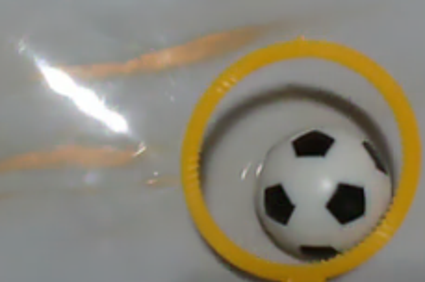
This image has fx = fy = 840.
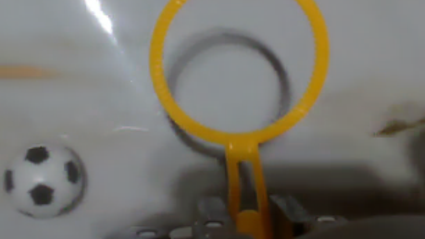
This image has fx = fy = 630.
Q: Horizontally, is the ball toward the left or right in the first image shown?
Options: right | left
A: right
